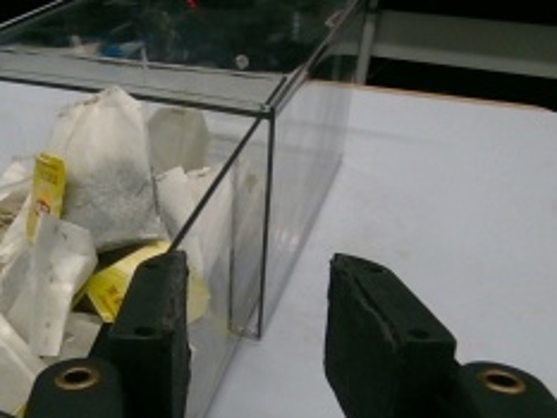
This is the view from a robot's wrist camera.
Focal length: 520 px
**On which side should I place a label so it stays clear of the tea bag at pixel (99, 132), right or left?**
Right

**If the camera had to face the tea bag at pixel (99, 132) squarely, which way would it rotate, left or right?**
Left

